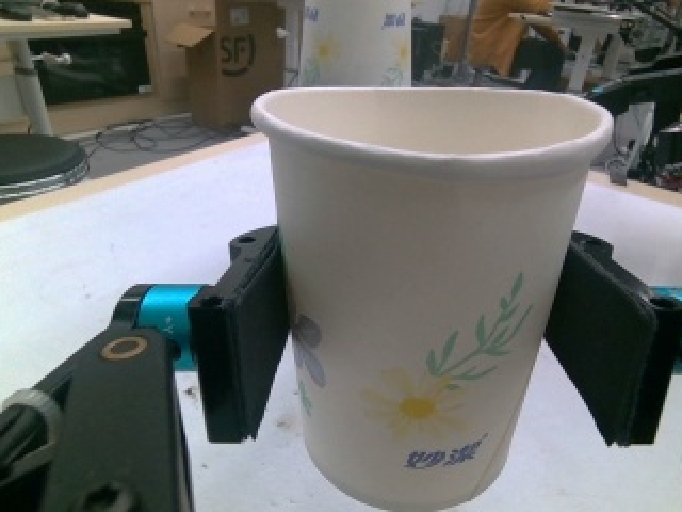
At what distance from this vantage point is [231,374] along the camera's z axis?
7.6 centimetres

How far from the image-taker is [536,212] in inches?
2.64

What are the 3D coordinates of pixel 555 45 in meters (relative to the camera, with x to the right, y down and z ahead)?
(1.311, -1.287, 2.734)

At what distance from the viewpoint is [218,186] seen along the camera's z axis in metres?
0.449

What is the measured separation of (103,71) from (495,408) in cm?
283.4

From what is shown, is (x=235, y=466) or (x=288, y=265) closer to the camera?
(x=288, y=265)

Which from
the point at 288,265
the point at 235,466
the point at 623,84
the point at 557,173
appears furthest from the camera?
the point at 623,84

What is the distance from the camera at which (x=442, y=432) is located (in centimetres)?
8.5

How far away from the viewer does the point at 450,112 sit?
0.354 feet

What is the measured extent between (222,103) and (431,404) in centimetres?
262.8

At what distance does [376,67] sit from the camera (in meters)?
0.231

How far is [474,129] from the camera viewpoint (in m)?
0.107

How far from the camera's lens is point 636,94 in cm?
33.5

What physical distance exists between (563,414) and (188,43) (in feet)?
8.445

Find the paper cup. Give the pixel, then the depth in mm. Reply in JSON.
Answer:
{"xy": [423, 289], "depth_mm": 70}

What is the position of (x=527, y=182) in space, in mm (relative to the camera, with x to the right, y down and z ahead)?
(26, -10, 63)

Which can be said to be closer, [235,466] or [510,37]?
[235,466]

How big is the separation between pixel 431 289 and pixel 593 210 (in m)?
0.469
